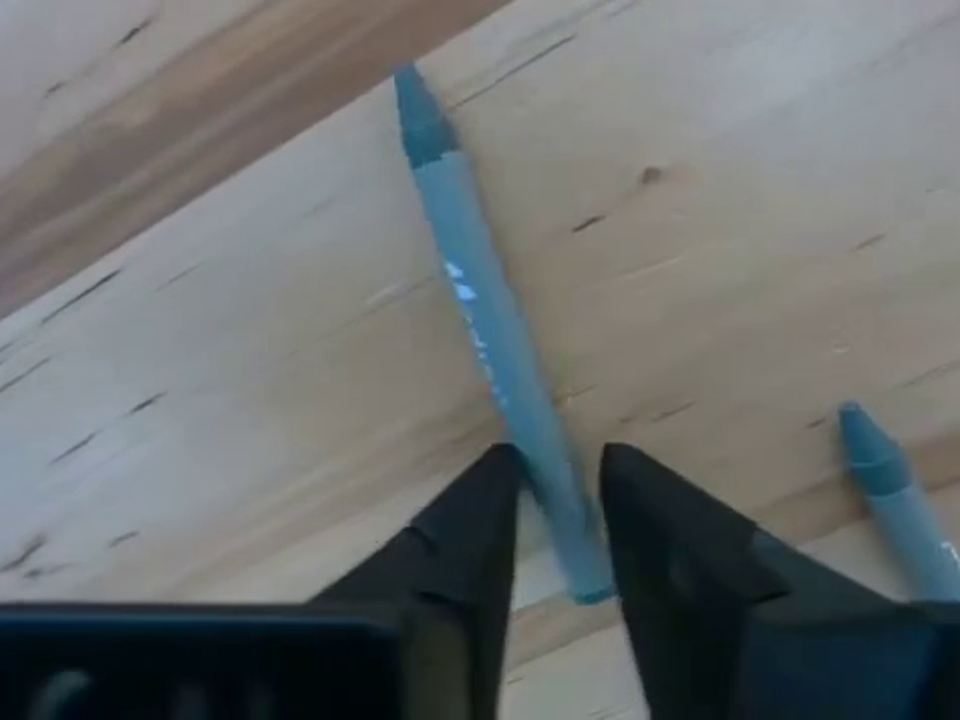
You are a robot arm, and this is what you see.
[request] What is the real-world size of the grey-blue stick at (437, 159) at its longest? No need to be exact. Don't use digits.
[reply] nine centimetres
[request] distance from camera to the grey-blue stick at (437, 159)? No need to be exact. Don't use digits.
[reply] nine centimetres
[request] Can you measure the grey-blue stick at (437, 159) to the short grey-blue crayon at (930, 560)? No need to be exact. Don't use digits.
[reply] ten centimetres
